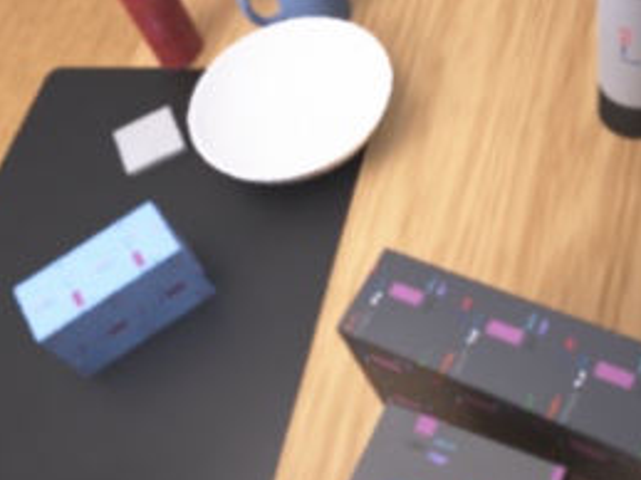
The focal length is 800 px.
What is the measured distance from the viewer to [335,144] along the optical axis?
2.453 feet

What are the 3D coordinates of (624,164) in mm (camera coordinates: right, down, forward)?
(255, -64, 651)

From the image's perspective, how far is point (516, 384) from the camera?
0.41 m

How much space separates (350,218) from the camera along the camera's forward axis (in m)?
0.70

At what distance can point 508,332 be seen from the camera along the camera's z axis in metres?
0.43

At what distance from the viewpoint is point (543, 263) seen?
2.043 ft

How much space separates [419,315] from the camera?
1.479 ft

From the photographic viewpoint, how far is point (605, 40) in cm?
60.3

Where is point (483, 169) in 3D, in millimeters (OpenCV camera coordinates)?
(144, -61, 690)

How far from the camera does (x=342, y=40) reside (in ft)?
2.56

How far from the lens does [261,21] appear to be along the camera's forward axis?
0.82m
